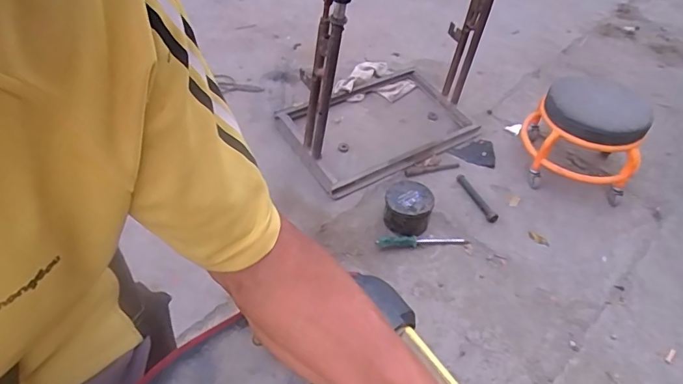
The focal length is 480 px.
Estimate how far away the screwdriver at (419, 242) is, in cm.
124.8
